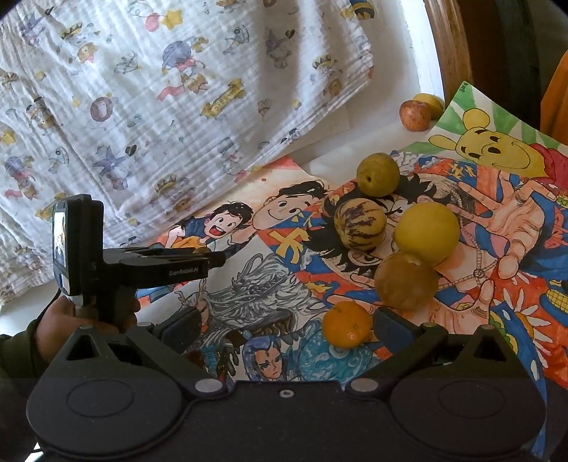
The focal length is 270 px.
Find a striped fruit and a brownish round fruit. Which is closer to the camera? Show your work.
Striped fruit: at (359, 220), depth ~ 23.6 cm
Brownish round fruit: at (415, 114), depth ~ 40.8 cm
Compare the depths: 23.6 < 40.8
Closer to the camera: striped fruit
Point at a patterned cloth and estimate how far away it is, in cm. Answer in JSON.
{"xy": [146, 106], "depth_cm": 28.3}
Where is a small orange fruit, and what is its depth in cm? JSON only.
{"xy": [348, 324], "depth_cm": 18.3}
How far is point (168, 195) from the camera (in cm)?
35.8
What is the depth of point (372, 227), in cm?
23.6
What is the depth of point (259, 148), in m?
0.392
